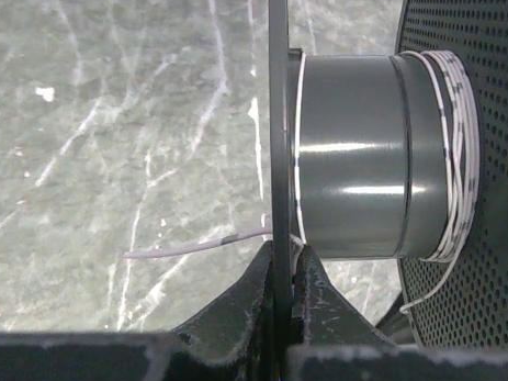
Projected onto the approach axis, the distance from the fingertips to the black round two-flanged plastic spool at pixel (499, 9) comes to 5.5 centimetres.
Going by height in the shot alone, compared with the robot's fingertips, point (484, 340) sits lower.
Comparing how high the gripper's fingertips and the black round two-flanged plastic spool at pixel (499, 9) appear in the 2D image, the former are lower.
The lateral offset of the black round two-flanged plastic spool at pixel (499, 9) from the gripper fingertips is 6.3 centimetres to the right.
